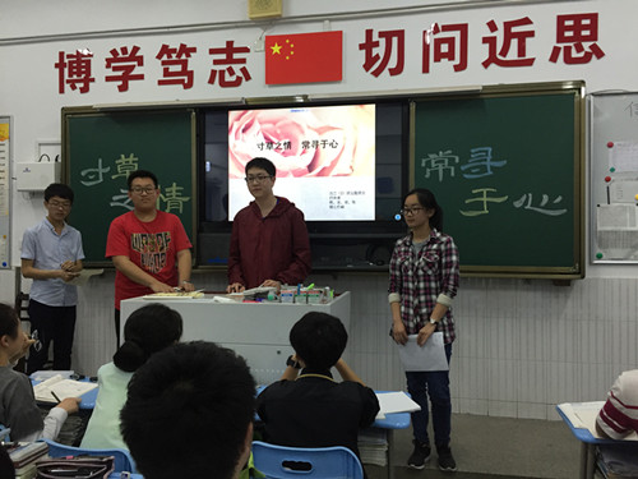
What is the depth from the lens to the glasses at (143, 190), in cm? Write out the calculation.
Opposite edges: (131, 191), (155, 191)
Actual size across the line of sight ≈ 14.9 cm
Size in pixels = 155 − 131 = 24 px
Focal length ≈ 530 px
Distance = focal length × actual size ÷ size in pixels = 530 × 14.9 ÷ 24 = 329.0 cm
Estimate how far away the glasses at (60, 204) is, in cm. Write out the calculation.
Opposite edges: (48, 202), (71, 207)
Actual size across the line of sight ≈ 15.0 cm
Size in pixels = √((71 − 48)² + (207 − 202)²) = 24 px
Distance = focal length × actual size ÷ size in pixels = 530 × 15.0 ÷ 24 = 331.2 cm
